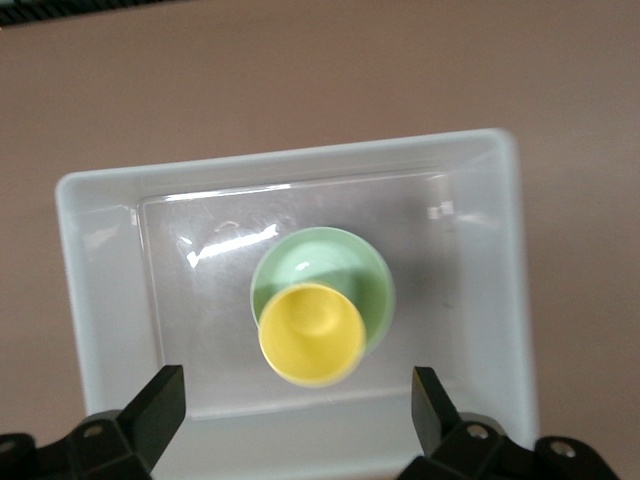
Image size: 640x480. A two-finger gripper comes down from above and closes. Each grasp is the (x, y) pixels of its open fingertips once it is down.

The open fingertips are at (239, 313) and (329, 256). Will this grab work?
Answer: No

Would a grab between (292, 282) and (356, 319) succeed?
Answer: No

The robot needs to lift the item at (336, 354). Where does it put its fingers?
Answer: [[269, 286], [366, 333]]

